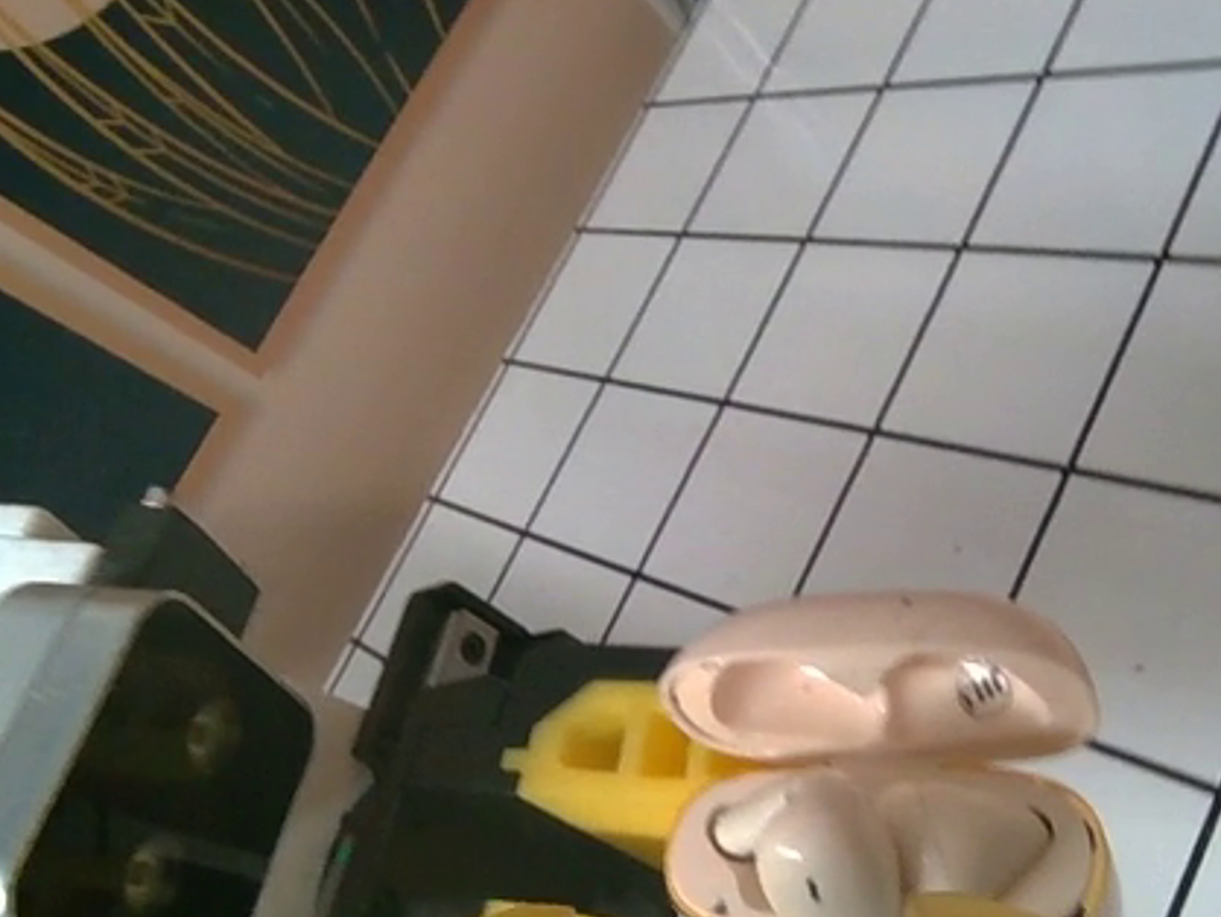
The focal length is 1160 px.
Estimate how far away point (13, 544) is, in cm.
15.8
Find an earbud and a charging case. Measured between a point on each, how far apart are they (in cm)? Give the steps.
Earbud: pixel (813, 830), depth ≈ 12.8 cm
Charging case: pixel (918, 690), depth ≈ 13.6 cm
Gap in the image plane ≈ 2.0 cm
Depth gap = 13.6 - 12.8 = 0.8 cm
Distance = sqrt(gap in the image plane^2 + depth gap^2) = sqrt(2.0^2 + 0.8^2) = 2.2 cm
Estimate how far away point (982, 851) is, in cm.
12.5
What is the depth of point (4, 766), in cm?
12.3
